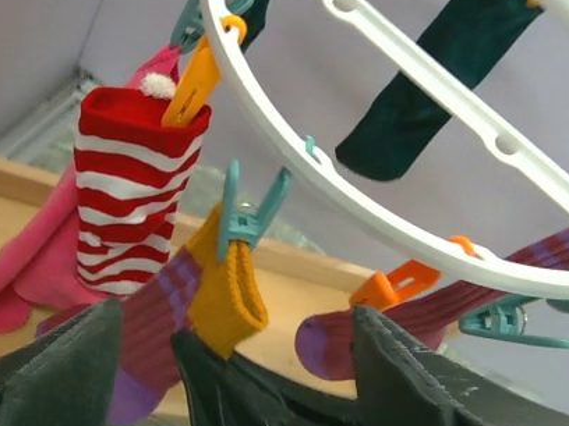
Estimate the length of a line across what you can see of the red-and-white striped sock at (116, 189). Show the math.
Actual size ≈ 6.3 cm
Edge pixels: (77, 180), (177, 205)
Size in the image = √((177 − 77)² + (205 − 180)²) = 103 px
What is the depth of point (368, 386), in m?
0.126
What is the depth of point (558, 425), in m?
0.069
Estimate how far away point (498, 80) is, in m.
0.573
